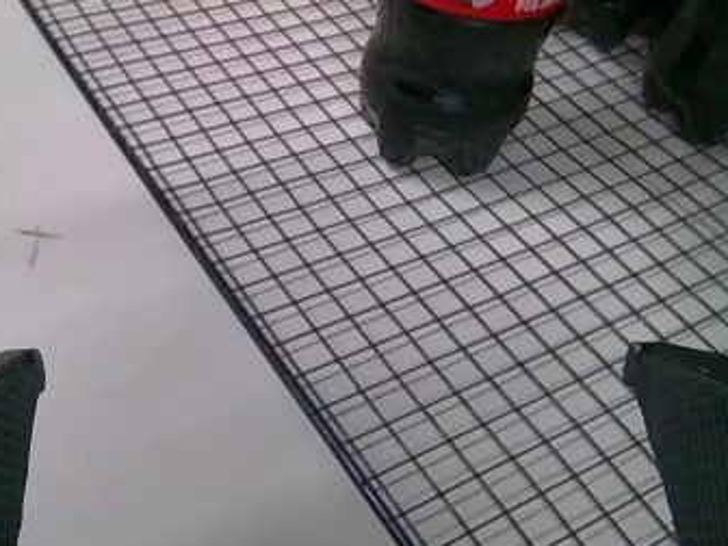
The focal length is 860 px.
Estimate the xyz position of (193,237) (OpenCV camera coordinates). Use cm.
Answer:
(-5.6, -1.2, 27.6)

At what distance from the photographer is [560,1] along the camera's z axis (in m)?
0.28

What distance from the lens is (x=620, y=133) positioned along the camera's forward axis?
0.35 meters

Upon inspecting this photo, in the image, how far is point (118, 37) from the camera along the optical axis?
34.7 cm

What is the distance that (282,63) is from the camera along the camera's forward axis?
35.2 centimetres

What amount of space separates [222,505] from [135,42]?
21.3cm

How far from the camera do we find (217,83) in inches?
13.22

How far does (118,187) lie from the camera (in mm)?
286

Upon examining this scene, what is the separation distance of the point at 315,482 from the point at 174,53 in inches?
7.90

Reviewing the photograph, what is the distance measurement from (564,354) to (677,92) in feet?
0.43

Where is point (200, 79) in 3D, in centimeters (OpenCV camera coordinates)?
(-6.5, -7.6, 33.6)

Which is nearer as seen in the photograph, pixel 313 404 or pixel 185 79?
pixel 313 404

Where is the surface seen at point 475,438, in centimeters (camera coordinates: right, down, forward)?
(3.0, 4.6, 24.1)

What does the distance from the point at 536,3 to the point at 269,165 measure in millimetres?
102

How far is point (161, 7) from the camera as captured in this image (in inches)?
14.44

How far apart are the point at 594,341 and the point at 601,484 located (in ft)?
0.17

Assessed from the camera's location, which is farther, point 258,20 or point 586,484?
point 258,20

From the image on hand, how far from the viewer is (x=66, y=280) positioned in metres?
0.25

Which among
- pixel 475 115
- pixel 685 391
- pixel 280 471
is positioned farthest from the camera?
pixel 475 115

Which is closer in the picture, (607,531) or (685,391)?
(685,391)

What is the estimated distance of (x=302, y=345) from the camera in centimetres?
25.3

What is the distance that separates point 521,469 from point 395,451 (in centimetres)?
3.5

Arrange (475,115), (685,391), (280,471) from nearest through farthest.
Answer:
(685,391) < (280,471) < (475,115)
